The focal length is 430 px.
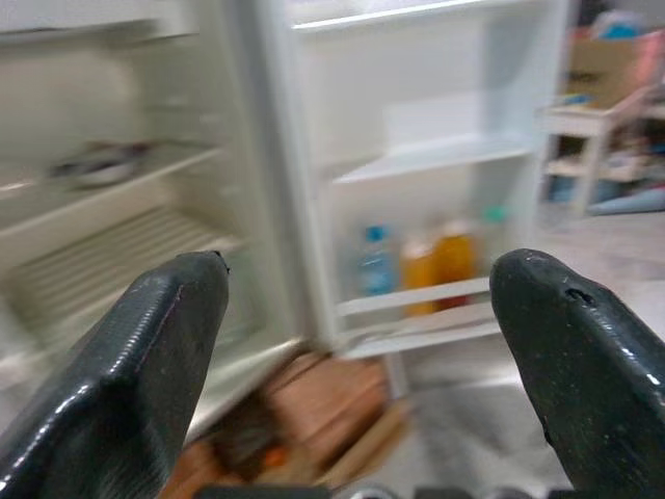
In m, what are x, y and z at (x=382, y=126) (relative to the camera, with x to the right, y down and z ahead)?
(0.073, -0.183, 0.642)

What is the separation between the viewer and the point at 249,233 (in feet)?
2.562

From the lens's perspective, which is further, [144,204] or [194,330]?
[144,204]

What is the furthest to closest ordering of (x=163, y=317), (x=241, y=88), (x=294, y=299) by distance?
1. (x=294, y=299)
2. (x=241, y=88)
3. (x=163, y=317)

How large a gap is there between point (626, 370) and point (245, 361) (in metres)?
0.835

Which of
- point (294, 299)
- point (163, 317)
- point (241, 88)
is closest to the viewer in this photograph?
point (163, 317)

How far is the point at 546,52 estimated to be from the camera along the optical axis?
0.560 metres

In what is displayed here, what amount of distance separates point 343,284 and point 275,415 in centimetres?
34.5

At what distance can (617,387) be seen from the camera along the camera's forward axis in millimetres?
62

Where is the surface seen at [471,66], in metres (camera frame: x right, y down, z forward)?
(0.196, -0.260, 0.608)

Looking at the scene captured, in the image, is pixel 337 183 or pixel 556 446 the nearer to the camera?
pixel 556 446

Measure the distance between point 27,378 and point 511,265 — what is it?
23.92 inches

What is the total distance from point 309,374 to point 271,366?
79 millimetres

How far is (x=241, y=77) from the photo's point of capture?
1.975 feet

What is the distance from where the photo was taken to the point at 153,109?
79.5 cm

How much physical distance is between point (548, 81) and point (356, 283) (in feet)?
1.366

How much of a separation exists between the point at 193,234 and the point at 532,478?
31.12 inches

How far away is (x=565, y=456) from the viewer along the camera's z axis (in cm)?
7.7

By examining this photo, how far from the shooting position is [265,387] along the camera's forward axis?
845 millimetres

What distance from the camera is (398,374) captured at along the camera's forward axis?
0.988m

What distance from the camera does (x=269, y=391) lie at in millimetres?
839

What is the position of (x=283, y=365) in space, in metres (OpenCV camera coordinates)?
(-0.105, 0.239, 0.864)
